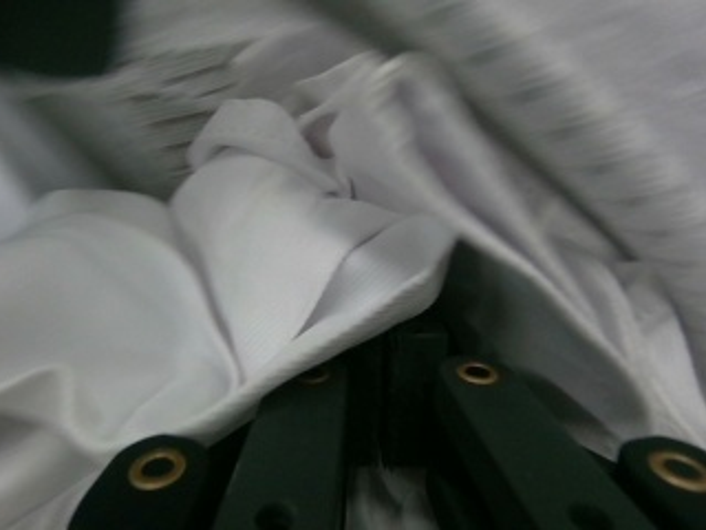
[request] Is pixel (466, 239) less than 4.2cm out from the lens? (yes/no)
[reply] no
[request] What's the camera's distance to pixel (418, 310)?
[reply] 8.2cm
[request] depth from camera for pixel (402, 387)
[reply] 7.8cm
[request] depth from camera for pixel (448, 129)
[reply] 9.4cm
[request] Depth reading at pixel (345, 356)?
[reply] 8.0cm
[request] What's the distance from my viewpoint to pixel (400, 418)?
[reply] 7.9cm
[request] Distance of pixel (466, 239) relative to pixel (448, 129)?
[reply] 2.2cm
[request] Camera distance of pixel (396, 338)?
[reply] 7.7cm
